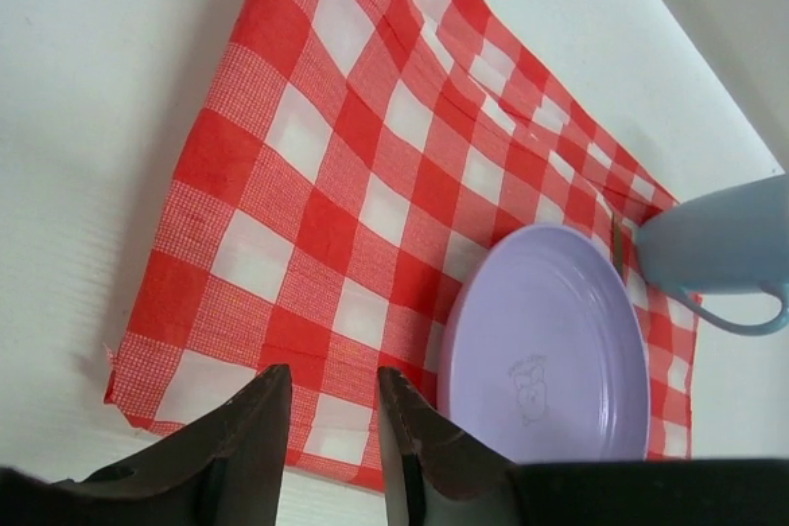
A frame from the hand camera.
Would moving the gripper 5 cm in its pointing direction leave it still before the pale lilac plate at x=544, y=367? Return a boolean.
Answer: true
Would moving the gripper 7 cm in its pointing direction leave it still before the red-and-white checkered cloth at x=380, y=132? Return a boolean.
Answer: true
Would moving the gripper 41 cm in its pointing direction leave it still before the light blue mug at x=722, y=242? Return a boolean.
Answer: false
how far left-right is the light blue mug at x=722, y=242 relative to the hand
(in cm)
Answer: right: 26.1 cm
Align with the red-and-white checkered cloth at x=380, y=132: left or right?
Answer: right
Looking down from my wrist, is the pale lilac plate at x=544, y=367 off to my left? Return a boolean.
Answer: false
